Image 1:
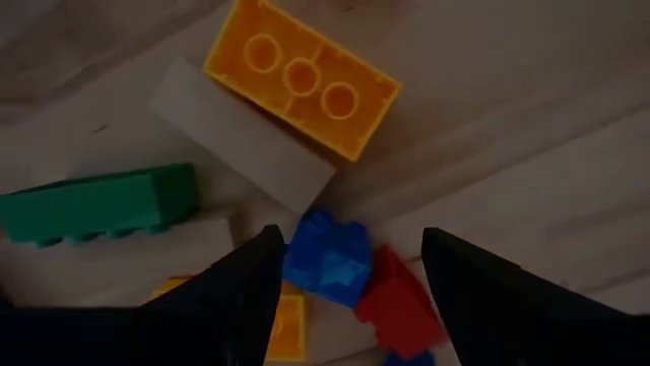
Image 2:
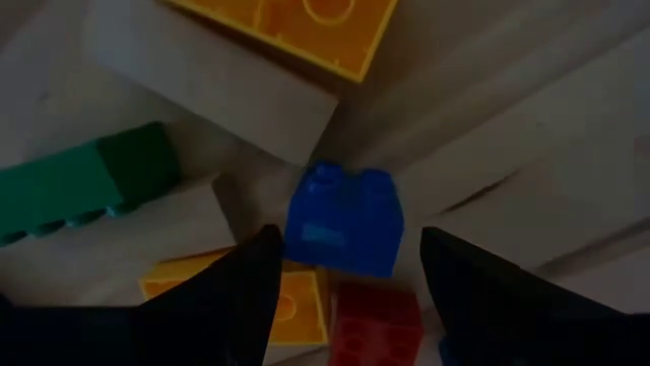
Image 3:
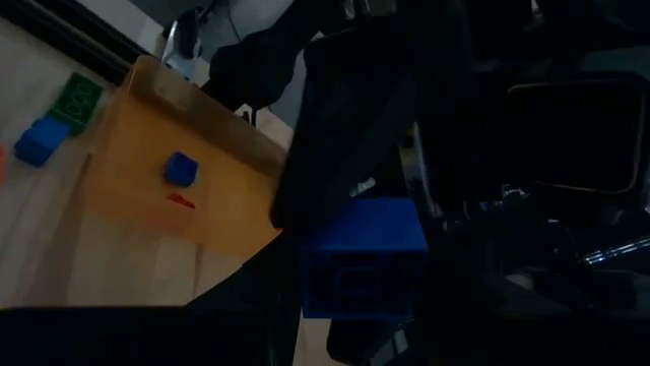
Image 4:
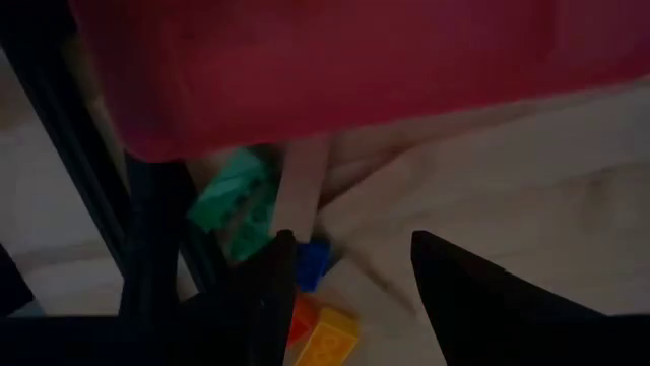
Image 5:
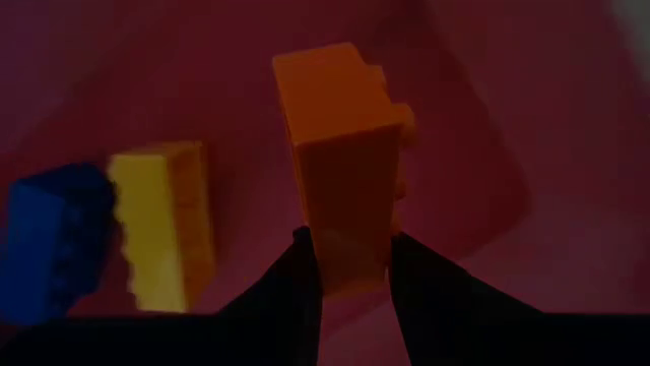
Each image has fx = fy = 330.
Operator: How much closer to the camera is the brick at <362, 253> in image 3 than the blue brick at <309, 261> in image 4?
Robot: 15.5 centimetres.
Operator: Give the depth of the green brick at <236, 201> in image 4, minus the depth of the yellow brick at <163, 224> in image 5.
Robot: 9.6 centimetres.
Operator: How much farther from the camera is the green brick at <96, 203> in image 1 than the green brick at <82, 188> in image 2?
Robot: 2.7 centimetres.
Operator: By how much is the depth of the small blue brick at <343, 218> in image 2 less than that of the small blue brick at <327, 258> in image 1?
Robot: 3.1 centimetres.
